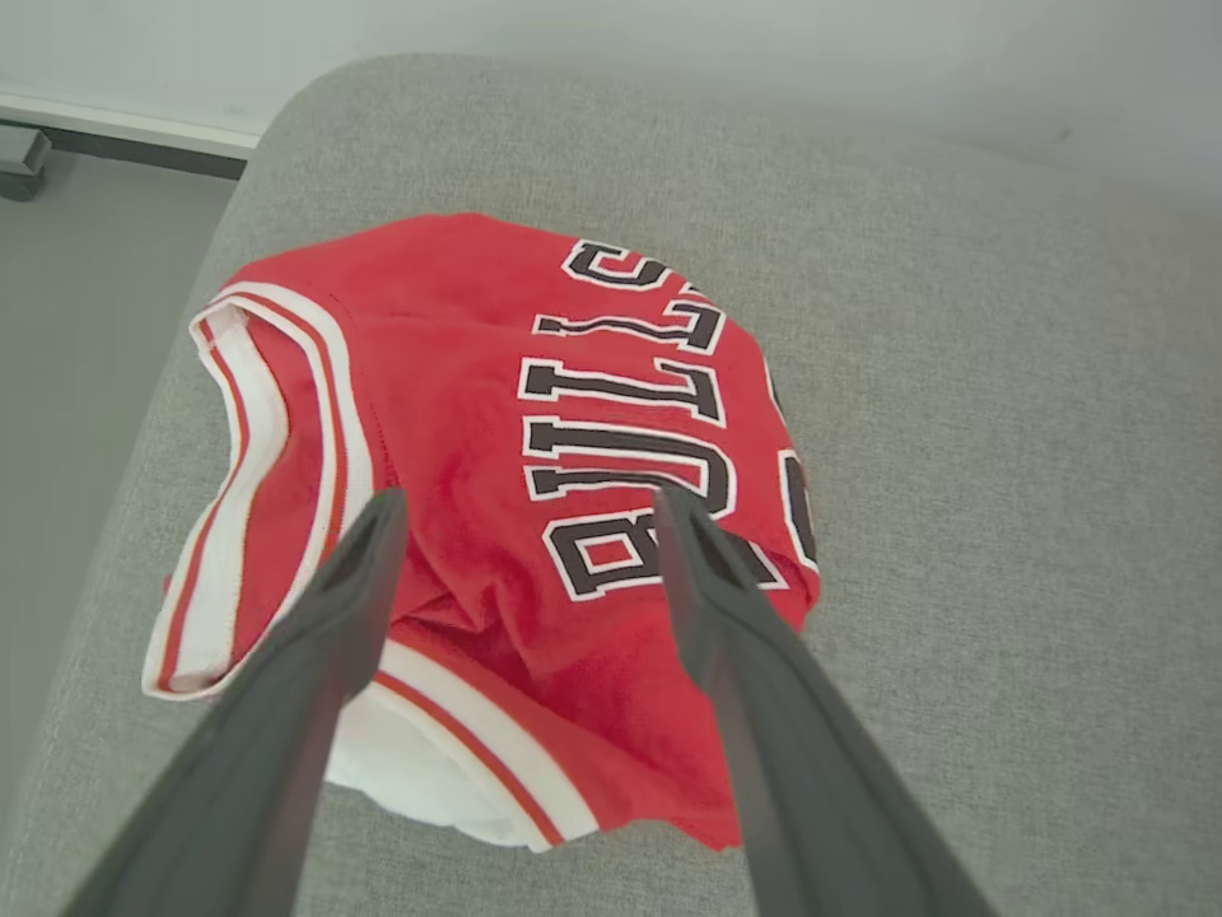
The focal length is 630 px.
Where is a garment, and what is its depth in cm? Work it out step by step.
Location: (474, 361)
Opposite edges: (454, 825), (536, 230)
Size in pixels = √((536 - 454)² + (825 - 230)²) = 601 px
Real size ≈ 17.8 cm
Distance from the camera = focal length · real size / size in pixels = 630 · 17.8 / 601 = 18.7 cm
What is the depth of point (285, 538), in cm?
17.4
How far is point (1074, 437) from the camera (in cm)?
22.5
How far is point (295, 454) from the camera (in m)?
0.187
